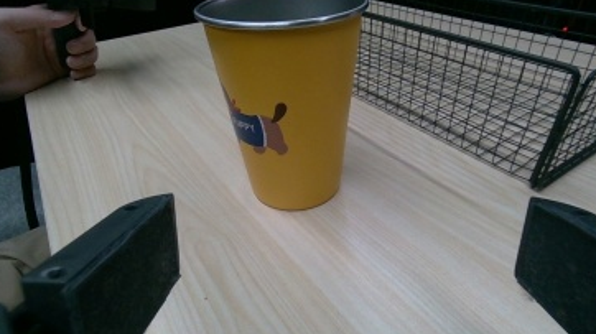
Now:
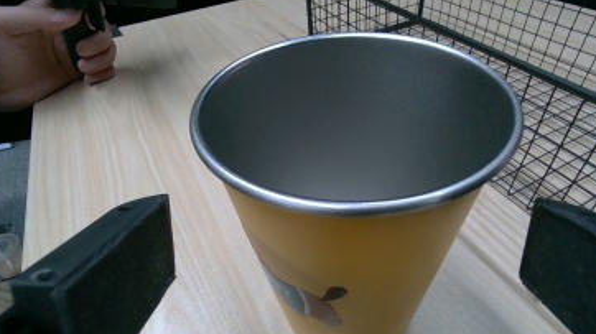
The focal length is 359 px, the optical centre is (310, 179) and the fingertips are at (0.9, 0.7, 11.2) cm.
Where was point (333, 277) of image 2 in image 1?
[277, 93]
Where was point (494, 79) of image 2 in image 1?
out of view
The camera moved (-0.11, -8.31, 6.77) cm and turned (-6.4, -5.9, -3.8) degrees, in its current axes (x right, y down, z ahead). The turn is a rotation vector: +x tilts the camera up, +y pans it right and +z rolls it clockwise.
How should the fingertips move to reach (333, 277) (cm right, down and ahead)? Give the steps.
In image 1: (277, 93)
Lens distortion: small
With the camera's turn undone = (277, 93) rotated by (6.4, 5.9, 3.8) degrees = (321, 49)
Shift in y = 49 - 277 = -228 px
Pixels from centre = 49 - 179 = -130 px
Depth = (focal length × move down - pixels from centre × move ahead) / shift = (359 × (-8.31) - (-130) × 6.77) / (-228) = (-2983.29 - (-880.1)) / (-228) = -2103.19 / (-228) = 9.2 cm
Right of the camera = (x - centre x) × depth / focal length = (333 - 310) × 9.2 / 359 = 0.6 cm
Down from the camera = (y - centre y) × depth / focal length = (277 - 179) × 9.2 / 359 = 2.5 cm
Offset = (right, down, depth) - fingertips = (0.6, 2.5, 9.2) - (0.9, 0.7, 11.2) = (-0.3, 1.8, -2.0) cm
Between the fingers? maybe
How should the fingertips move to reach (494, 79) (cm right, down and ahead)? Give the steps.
In image 1: out of view, so can't triangulate
Depth ≈ 9.8 cm
Right of the camera = (x - centre x) × depth / focal length = (494 - 310) × 9.8 / 359 = 5.0 cm
Down from the camera = (y - centre y) × depth / focal length = (79 - 179) × 9.8 / 359 = -2.7 cm
Offset = (right, down, depth) - fingertips = (5.0, -2.7, 9.8) - (0.9, 0.7, 11.2) = (4.1, -3.4, -1.4) cm
Between the fingers? no
